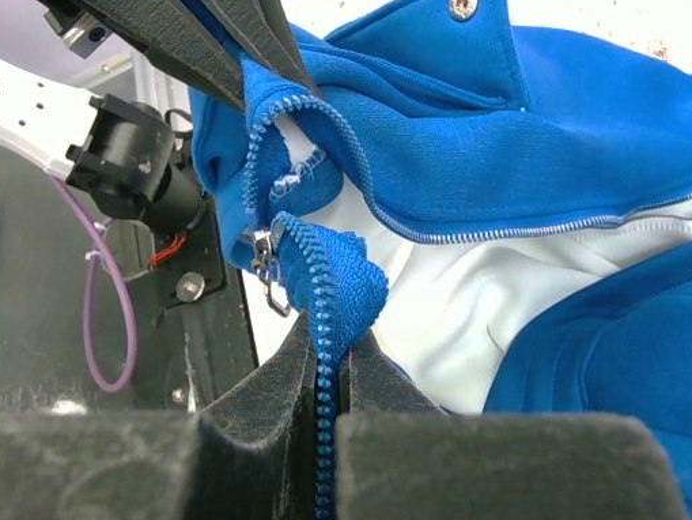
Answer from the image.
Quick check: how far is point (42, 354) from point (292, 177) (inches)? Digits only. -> 20.5
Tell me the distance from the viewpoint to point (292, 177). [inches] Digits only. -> 5.8
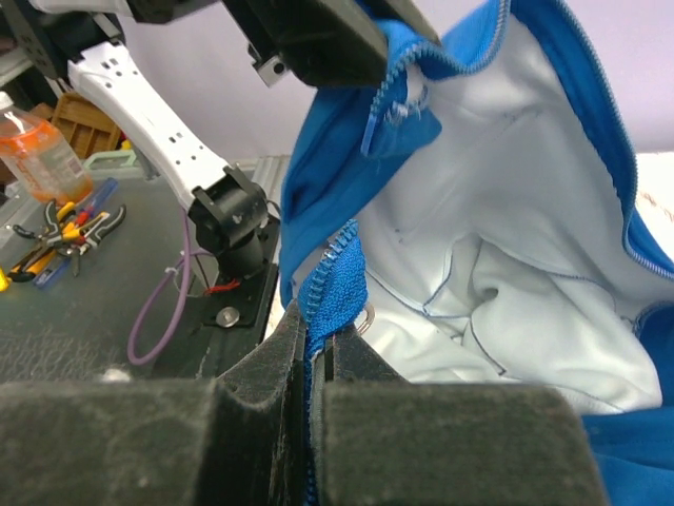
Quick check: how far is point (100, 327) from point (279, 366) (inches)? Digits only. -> 21.9
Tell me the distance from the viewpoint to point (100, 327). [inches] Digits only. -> 21.5
